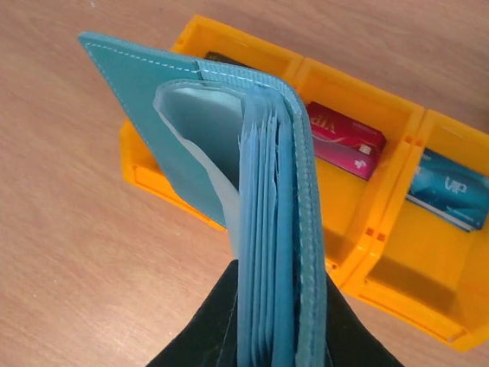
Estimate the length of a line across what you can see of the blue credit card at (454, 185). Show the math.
Actual size ≈ 5.6 cm
Endpoints: (440, 215), (464, 166)
Size in the image = √((464 − 440)² + (215 − 166)²) = 55 px
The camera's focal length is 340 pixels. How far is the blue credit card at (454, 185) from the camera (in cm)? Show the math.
Distance from the camera = focal length × actual size / size in the image = 340 × 5.6 / 55 = 34.6 cm
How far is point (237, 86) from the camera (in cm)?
9.1
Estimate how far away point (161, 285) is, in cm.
34.9
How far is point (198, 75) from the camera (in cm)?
9.7
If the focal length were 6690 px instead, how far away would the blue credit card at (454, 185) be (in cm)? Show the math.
Distance from the camera = focal length × actual size / size in the image = 6690 × 5.6 / 55 = 681.2 cm
